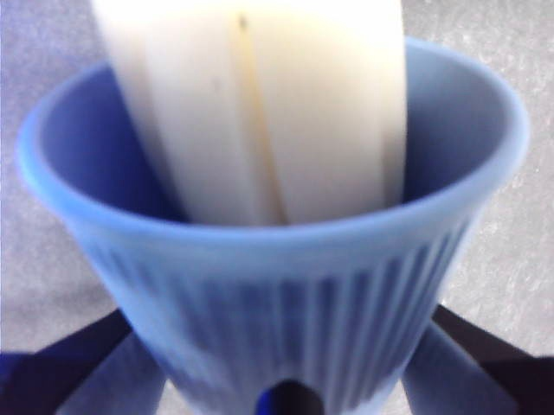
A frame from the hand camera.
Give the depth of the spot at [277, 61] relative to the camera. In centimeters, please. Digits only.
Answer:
7
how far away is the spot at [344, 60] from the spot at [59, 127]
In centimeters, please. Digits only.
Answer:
5
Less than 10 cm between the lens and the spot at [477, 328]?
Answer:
yes
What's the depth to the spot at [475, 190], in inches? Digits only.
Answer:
2
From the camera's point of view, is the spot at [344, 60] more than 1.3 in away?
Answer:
yes
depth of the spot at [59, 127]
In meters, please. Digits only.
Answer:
0.07
